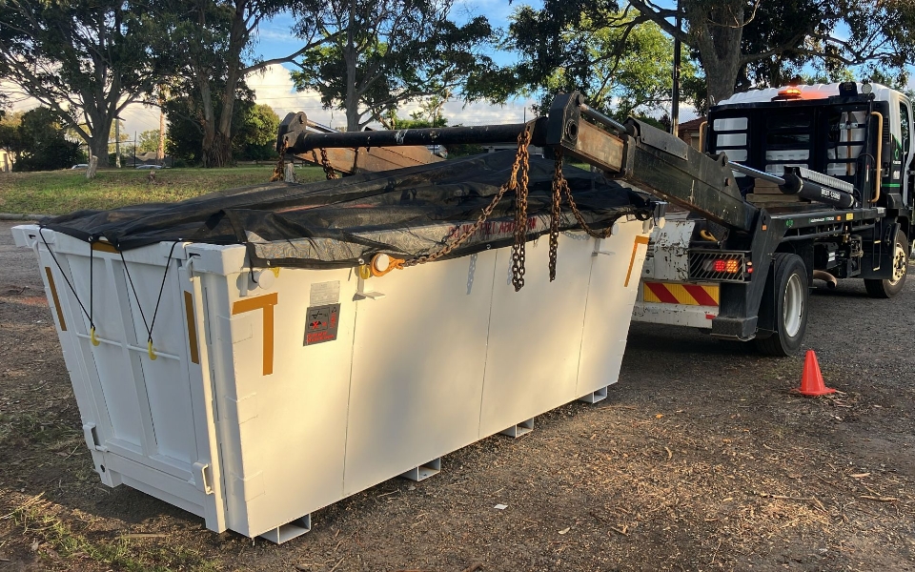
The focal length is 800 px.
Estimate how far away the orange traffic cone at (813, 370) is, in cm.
596.1
